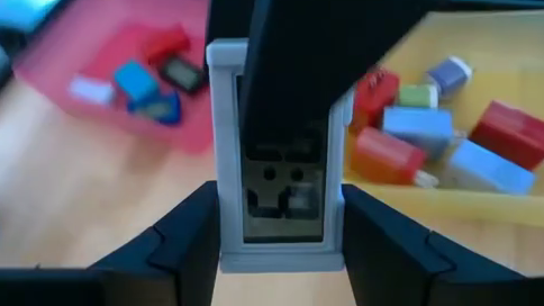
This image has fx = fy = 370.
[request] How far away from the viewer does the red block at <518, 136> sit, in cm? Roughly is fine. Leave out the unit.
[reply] 29
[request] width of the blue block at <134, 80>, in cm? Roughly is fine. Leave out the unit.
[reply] 4
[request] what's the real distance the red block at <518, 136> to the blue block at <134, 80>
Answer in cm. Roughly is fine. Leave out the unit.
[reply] 40
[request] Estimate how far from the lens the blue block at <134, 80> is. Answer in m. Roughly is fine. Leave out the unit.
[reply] 0.45
